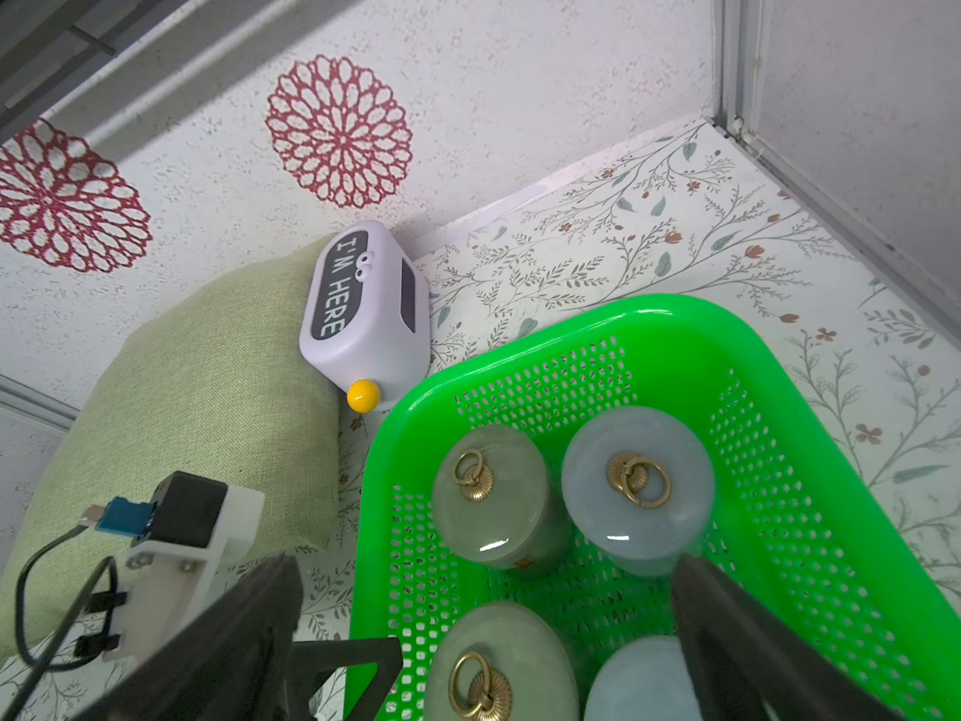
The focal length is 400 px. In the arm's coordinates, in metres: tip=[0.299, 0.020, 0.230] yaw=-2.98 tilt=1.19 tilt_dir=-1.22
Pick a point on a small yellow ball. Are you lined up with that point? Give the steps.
Small yellow ball: at (364, 396)
Spot straight below the gripper: (634, 660)
Offset right in the image ≈ -0.199 m
Offset up in the image ≈ 0.192 m
Image right, in the arm's axes = (cos(yaw), sin(yaw)) = (cos(-2.98), sin(-2.98)) = (-0.987, -0.161)
Image up, in the arm's axes = (-sin(yaw), cos(yaw)) = (0.161, -0.987)
Move = offset right × image right + offset up × image up = -0.199 × (-0.987, -0.161) + 0.192 × (0.161, -0.987) = (0.227, -0.157) m
New position = tip + move = (0.299, 0.020) + (0.227, -0.157) = (0.526, -0.137) m
Distance to move = √(0.227² + (-0.157)²) = 0.276 m
Lined up (within 0.02 m)? 0.276 ≥ 0.02, so no
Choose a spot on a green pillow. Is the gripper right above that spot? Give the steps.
Green pillow: at (211, 401)
Spot straight below the gripper: (634, 660)
Offset right in the image ≈ -0.330 m
Offset up in the image ≈ 0.186 m
Image right, in the arm's axes = (cos(yaw), sin(yaw)) = (cos(-2.98), sin(-2.98)) = (-0.987, -0.161)
Image up, in the arm's axes = (-sin(yaw), cos(yaw)) = (0.161, -0.987)
Move = offset right × image right + offset up × image up = -0.330 × (-0.987, -0.161) + 0.186 × (0.161, -0.987) = (0.356, -0.130) m
New position = tip + move = (0.299, 0.020) + (0.356, -0.130) = (0.655, -0.110) m
Distance to move = √(0.356² + (-0.130)²) = 0.379 m
Lined up (within 0.02 m)? 0.379 ≥ 0.02, so no
